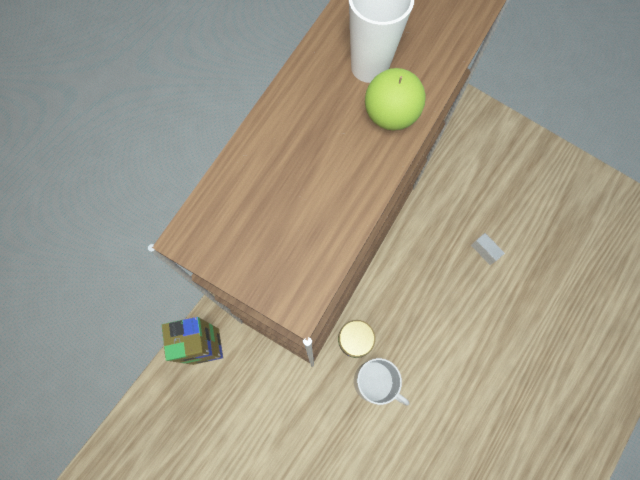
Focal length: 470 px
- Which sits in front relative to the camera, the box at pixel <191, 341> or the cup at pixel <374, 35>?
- The cup.
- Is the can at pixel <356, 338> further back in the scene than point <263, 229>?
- Yep.
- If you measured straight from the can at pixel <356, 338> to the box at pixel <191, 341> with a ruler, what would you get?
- 37.4 centimetres.
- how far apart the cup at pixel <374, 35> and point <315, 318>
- 29.7 centimetres.
